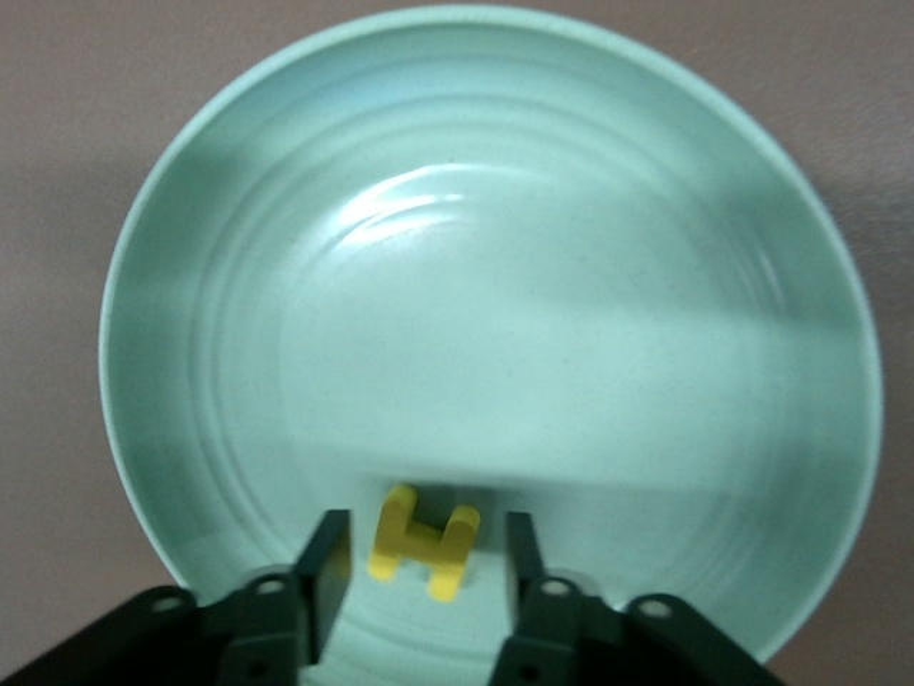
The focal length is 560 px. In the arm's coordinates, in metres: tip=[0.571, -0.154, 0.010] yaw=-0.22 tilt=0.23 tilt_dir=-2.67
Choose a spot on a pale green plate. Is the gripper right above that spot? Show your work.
Pale green plate: at (487, 273)
Spot straight below the gripper: (429, 551)
Offset right in the picture: about 0.017 m
Offset up in the picture: about 0.083 m
Picture right, in the arm's axes = (cos(yaw), sin(yaw)) = (cos(-0.22), sin(-0.22)) = (0.976, -0.218)
Picture up, in the arm's axes = (-sin(yaw), cos(yaw)) = (0.218, 0.976)
Move = offset right * picture right + offset up * picture up = 0.017 * (0.976, -0.218) + 0.083 * (0.218, 0.976) = (0.035, 0.077) m
Goal = tip + move = (0.571, -0.154) + (0.035, 0.077) = (0.606, -0.077) m
Length of the move = sqrt(0.035^2 + 0.077^2) = 0.085 m
Lined up (within 0.02 m)? 0.085 >= 0.02, so no
